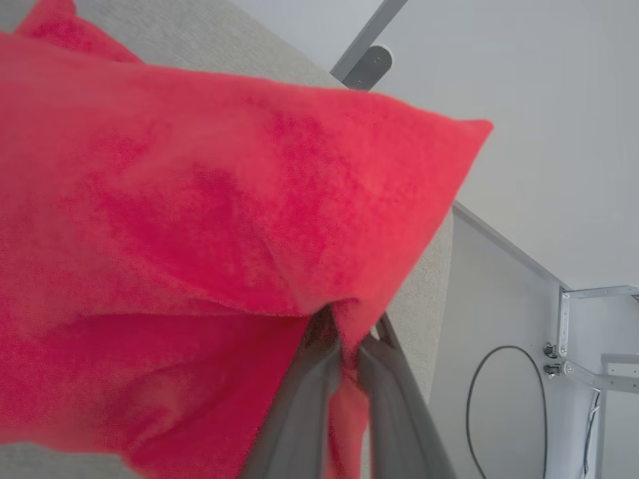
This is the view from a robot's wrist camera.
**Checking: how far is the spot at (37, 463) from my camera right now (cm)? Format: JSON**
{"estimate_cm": 14.4}

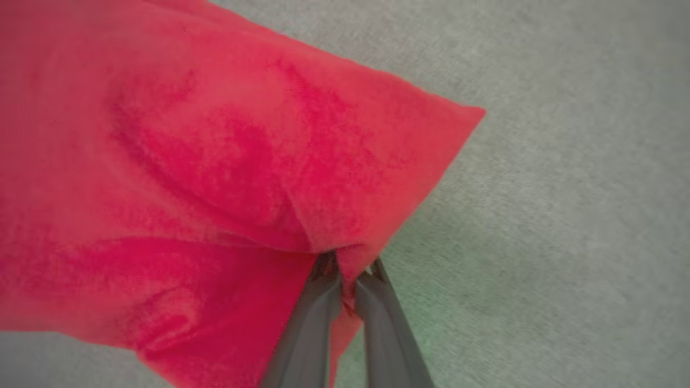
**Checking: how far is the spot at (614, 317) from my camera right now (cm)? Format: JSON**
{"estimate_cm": 12.5}

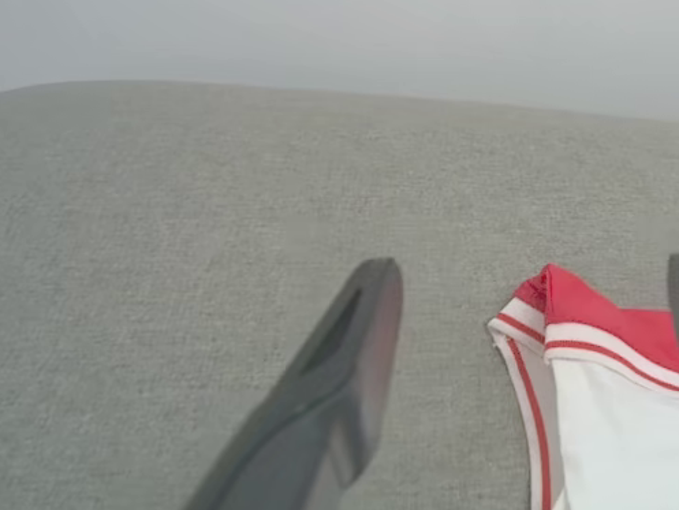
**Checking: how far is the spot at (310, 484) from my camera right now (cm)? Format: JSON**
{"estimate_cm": 7.6}

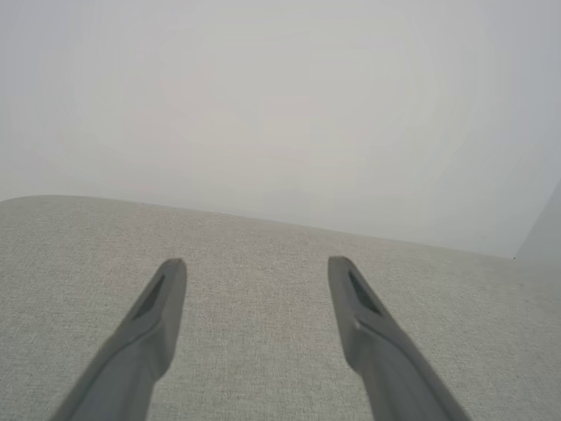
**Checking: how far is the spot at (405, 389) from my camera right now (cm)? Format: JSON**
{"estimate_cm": 6.4}

